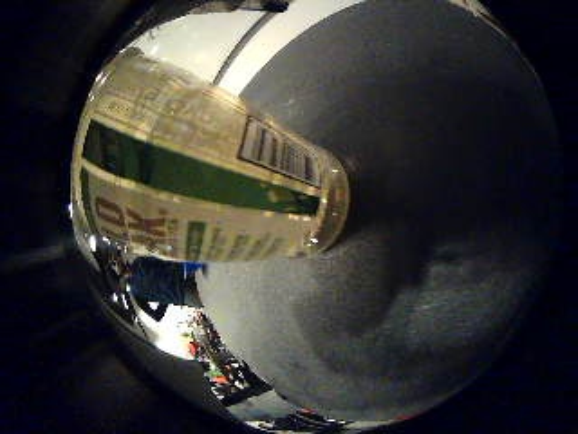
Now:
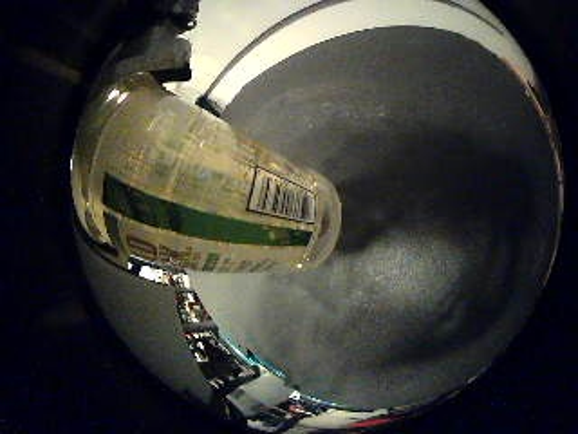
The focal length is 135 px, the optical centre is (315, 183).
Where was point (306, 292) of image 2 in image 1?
[252, 296]
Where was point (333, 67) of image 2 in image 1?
[273, 76]
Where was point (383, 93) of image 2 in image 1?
[303, 77]
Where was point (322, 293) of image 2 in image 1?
[261, 298]
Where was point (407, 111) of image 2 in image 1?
[320, 82]
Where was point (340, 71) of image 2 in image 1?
[277, 77]
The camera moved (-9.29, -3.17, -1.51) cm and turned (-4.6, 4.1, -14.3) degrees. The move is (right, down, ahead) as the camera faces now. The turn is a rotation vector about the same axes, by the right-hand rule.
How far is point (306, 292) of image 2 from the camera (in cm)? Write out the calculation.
In image 1: (252, 296)
Lens distortion: too large to triangulate
Estimated depth ≈ 12.8 cm
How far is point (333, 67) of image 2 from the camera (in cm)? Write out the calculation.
In image 1: (273, 76)
Lens distortion: too large to triangulate
Estimated depth ≈ 25.5 cm
